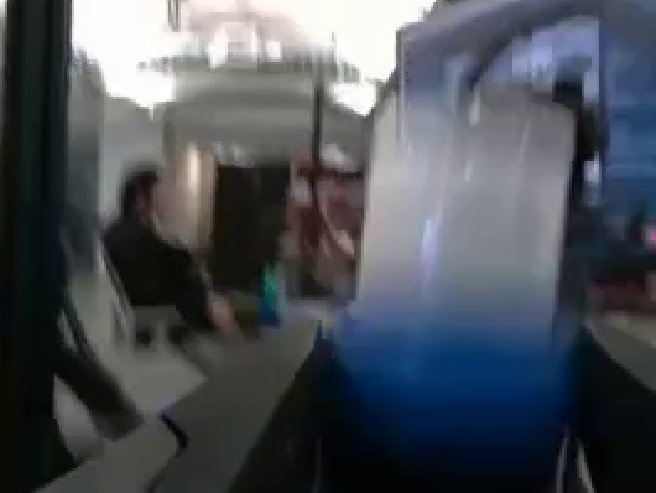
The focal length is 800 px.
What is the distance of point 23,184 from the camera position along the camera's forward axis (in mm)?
543

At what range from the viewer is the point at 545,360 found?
0.09 m

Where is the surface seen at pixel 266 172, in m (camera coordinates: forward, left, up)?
(4.443, 0.333, 0.412)

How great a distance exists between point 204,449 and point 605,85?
0.98 meters

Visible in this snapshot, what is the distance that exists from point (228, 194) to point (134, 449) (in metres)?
4.42

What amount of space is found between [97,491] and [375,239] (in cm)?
4.5

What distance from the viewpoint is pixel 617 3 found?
940 millimetres

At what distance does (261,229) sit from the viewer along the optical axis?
4.46 meters

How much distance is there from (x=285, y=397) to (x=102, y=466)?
0.067ft

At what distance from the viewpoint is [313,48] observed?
4.40 metres

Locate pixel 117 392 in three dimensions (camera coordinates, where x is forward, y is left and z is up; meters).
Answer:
(0.564, 0.143, -0.099)

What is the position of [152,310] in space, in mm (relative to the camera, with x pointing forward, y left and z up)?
(3546, 754, -274)

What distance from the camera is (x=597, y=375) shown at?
94 mm

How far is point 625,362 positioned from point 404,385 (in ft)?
0.08

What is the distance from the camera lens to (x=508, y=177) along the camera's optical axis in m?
0.10

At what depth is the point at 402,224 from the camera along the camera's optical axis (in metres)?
0.10

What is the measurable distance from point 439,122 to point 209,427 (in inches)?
1.82

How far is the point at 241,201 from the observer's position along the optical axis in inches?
174.85
